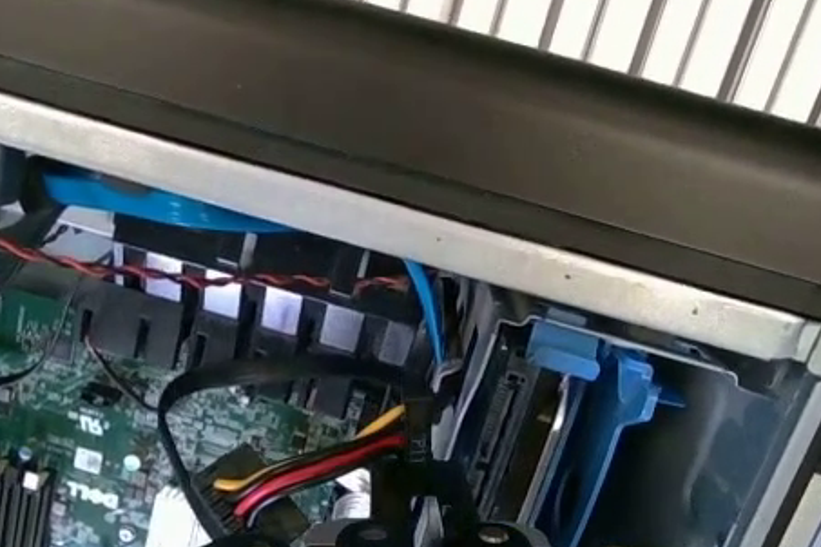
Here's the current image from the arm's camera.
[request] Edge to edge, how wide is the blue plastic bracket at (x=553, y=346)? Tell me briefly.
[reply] Somewhere near 11 millimeters.
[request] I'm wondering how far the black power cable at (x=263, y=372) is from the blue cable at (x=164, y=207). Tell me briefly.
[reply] Somewhere around 89 millimeters.
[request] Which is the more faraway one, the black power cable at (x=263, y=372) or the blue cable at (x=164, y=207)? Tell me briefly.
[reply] The black power cable lies farther out.
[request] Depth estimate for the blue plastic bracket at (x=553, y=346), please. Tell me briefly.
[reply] I'd say 167 millimeters.
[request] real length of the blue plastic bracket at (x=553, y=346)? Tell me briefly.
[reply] Maybe 17 millimeters.
